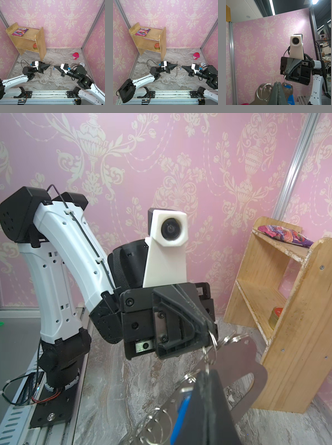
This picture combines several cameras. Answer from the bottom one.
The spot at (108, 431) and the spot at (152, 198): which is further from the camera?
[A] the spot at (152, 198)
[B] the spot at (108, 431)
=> A
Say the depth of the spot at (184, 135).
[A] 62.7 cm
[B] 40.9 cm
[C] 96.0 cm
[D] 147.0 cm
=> A
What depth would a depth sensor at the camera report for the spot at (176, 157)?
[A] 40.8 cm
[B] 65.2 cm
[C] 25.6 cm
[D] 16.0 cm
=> B
